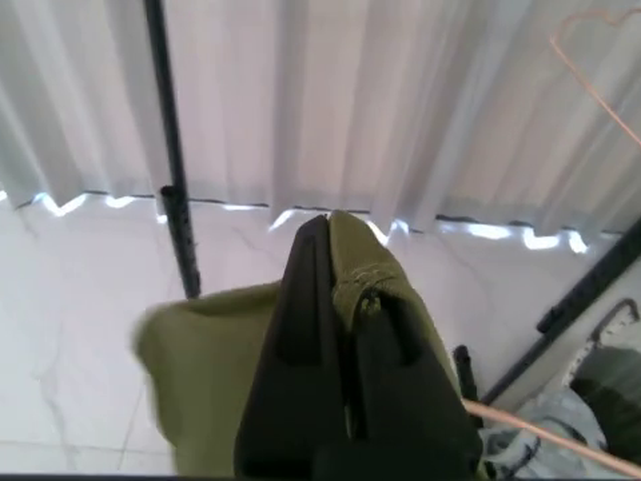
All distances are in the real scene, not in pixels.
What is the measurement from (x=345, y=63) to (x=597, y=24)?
630 mm

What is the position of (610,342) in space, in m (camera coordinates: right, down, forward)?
(0.674, 0.238, 1.040)

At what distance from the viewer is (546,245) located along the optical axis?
5.593 ft

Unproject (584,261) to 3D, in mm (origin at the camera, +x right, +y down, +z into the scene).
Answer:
(991, 79, 1680)

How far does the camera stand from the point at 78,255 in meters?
1.42

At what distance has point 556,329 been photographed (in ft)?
2.84

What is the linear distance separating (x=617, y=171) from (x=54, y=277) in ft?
6.19

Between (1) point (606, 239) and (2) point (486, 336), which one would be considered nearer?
(2) point (486, 336)

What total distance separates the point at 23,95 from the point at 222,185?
2.218ft

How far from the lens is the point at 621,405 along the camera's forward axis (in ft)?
3.79

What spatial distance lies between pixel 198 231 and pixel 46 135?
0.60m

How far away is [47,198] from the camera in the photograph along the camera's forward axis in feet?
5.12

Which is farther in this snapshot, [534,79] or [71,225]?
[71,225]

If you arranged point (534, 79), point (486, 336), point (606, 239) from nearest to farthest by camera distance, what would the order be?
point (534, 79), point (486, 336), point (606, 239)

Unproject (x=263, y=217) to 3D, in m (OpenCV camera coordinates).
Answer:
(-0.215, -0.087, 1.631)

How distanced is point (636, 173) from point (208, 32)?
1.41m

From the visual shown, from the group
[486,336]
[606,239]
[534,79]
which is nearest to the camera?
[534,79]

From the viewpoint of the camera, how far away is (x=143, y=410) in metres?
1.12

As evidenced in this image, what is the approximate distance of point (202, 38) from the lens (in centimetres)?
115.0

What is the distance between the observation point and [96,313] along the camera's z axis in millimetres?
1296

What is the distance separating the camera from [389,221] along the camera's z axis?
1.58 meters

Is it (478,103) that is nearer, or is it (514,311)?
(478,103)

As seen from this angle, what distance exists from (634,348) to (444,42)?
0.87 metres
